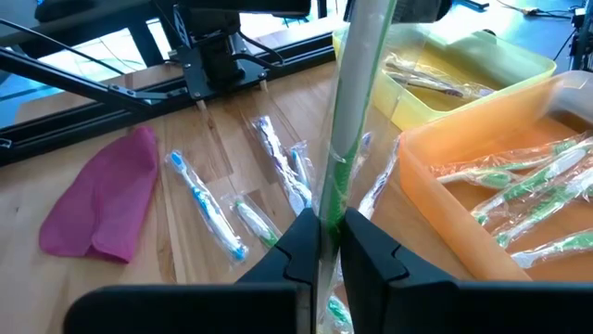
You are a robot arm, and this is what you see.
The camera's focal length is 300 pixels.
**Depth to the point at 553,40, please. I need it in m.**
roughly 2.085 m

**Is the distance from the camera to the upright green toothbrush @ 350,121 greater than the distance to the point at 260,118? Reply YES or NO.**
NO

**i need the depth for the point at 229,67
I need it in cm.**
roughly 47.9 cm

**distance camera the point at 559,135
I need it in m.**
roughly 0.362 m

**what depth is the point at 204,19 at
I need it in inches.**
roughly 16.4 in

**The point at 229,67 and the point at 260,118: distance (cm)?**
roughly 11.2 cm

